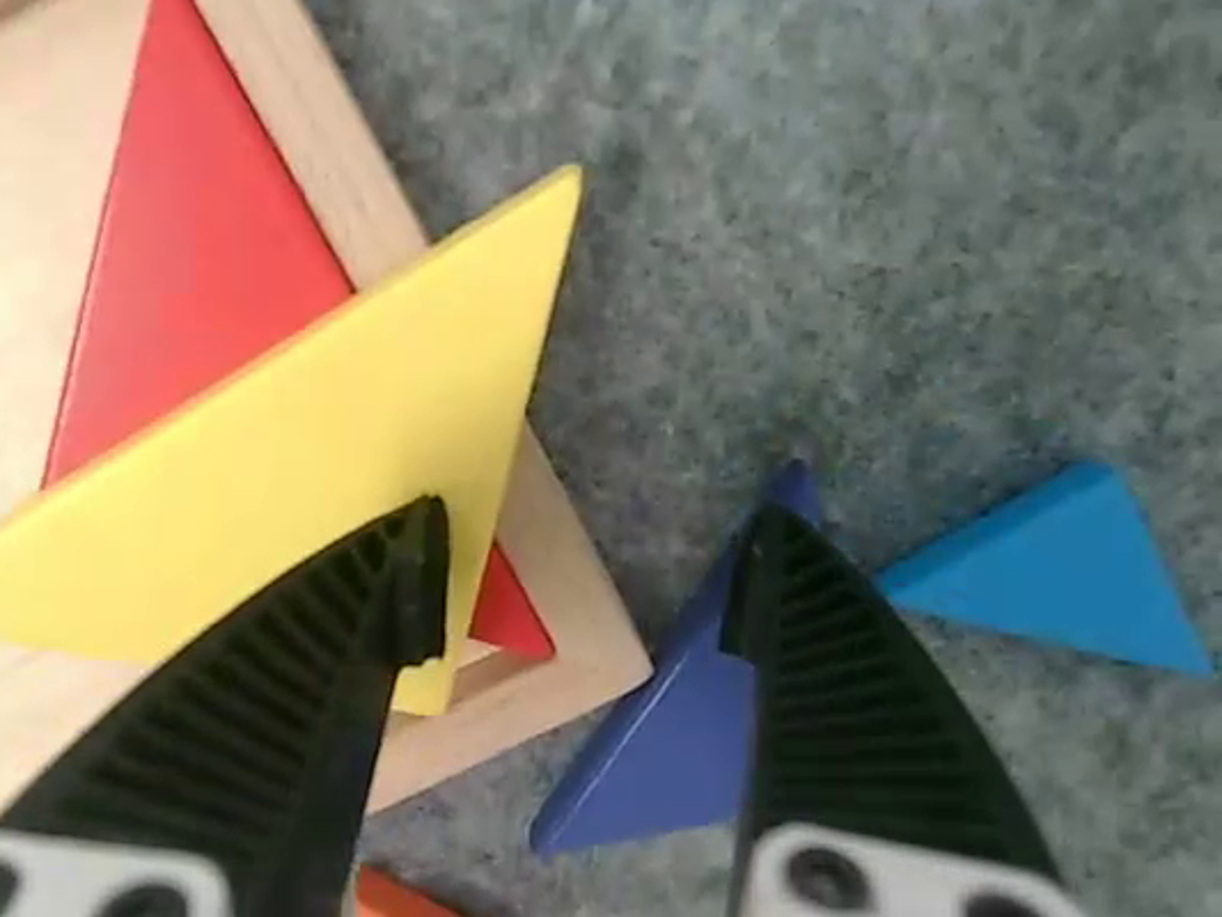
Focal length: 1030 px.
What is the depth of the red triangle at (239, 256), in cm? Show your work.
Physical size ≈ 2.9 cm
Endpoints: (99, 224), (347, 281)
Size in pixels = √((347 − 99)² + (281 − 224)²) = 254 px
Distance from the camera = focal length × physical size / size in pixels = 1030 × 2.9 / 254 = 11.8 cm
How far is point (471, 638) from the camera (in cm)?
14.2
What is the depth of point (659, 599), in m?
0.145
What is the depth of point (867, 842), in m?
0.078
